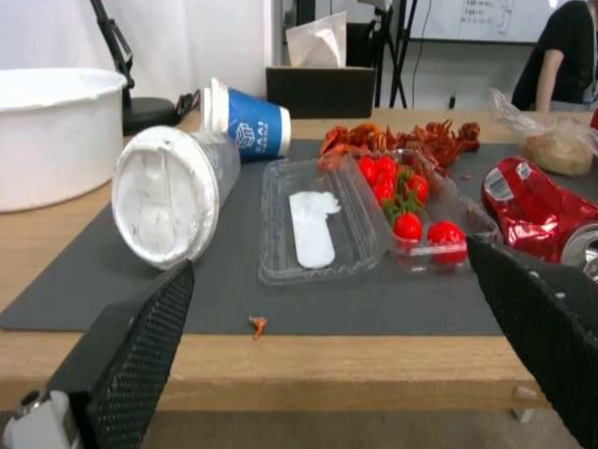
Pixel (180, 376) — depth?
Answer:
Looks like 206 millimeters.
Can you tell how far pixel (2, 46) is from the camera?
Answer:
It's about 737 millimeters away.
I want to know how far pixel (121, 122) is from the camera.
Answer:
439 millimeters from the camera.
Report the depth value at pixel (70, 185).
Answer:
384 millimeters, roughly.
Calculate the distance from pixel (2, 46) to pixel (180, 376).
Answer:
About 875 millimeters.
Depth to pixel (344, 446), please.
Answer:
1009 millimeters.
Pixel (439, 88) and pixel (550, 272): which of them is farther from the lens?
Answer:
It's pixel (439, 88).
